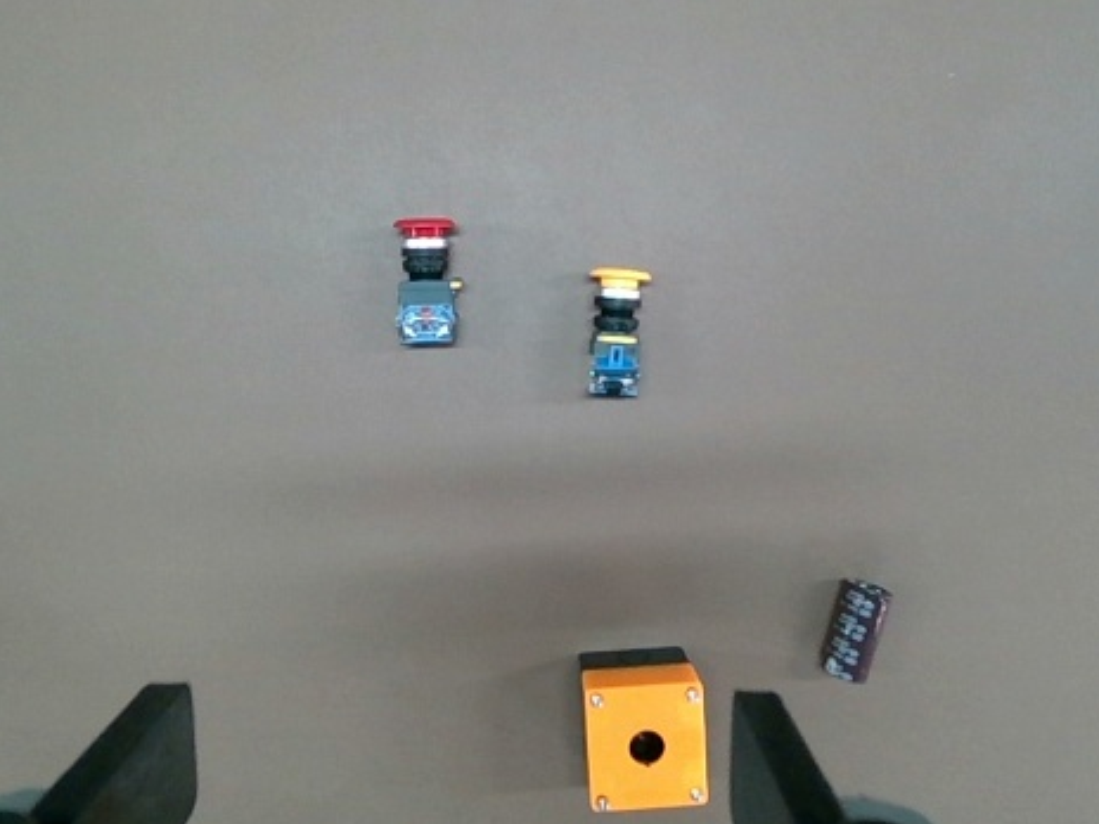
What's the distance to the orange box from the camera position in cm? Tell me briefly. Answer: About 55.6 cm from the camera.
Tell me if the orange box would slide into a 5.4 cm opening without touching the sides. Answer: No.
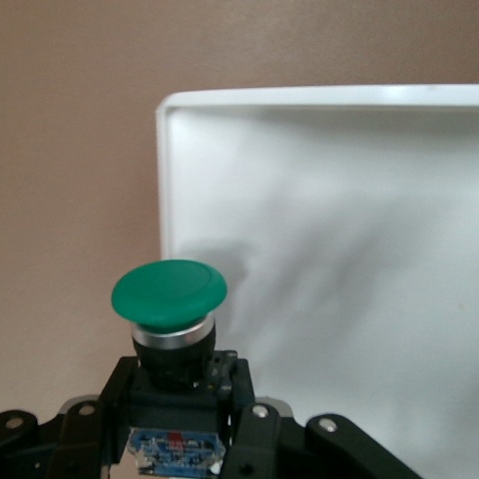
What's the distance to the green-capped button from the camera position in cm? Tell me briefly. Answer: About 12.7 cm from the camera.
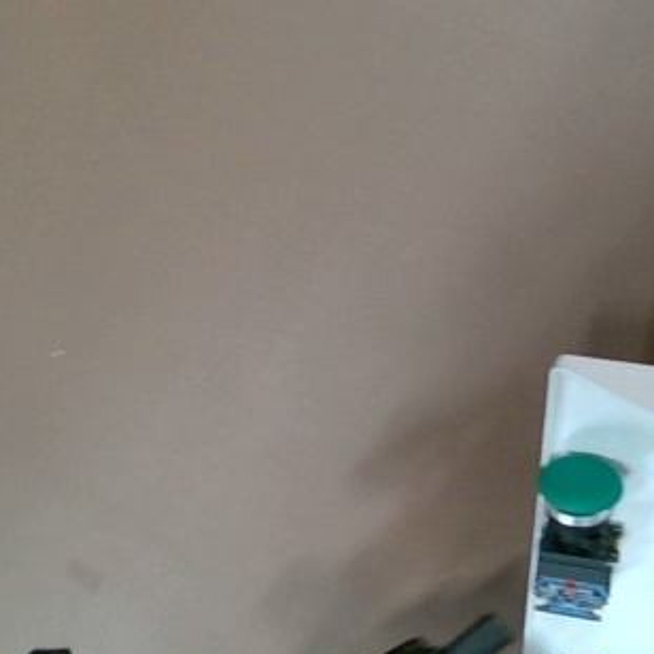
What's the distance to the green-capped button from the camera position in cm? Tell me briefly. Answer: About 37.6 cm from the camera.
